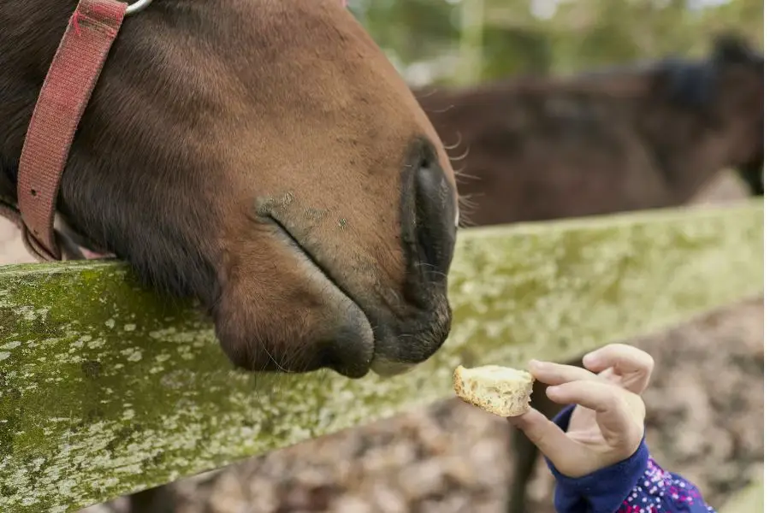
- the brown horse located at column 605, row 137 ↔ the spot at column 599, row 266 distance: 2.09m
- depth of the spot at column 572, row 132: 4.33m
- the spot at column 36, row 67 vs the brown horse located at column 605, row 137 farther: the brown horse located at column 605, row 137
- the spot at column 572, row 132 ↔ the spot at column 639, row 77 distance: 0.74m
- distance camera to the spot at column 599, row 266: 2.47m
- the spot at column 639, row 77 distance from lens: 4.86m
